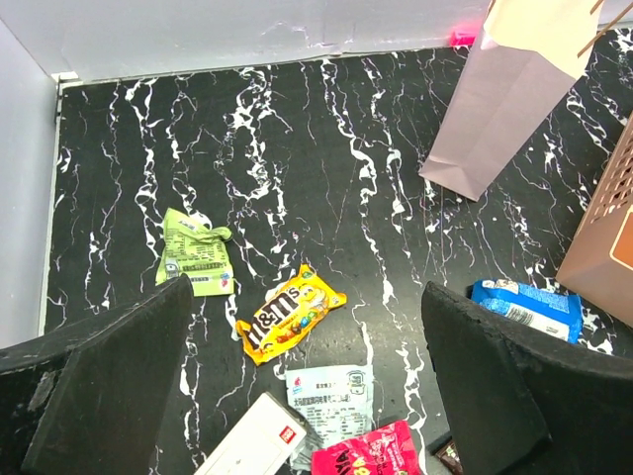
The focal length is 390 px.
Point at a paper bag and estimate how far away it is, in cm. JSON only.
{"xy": [524, 63], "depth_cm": 31.5}
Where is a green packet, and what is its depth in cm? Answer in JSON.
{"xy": [194, 252], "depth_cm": 43.2}
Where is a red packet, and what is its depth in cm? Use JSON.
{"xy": [386, 450], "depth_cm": 37.0}
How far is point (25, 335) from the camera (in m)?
0.418
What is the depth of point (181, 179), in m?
0.491
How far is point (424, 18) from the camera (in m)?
0.559
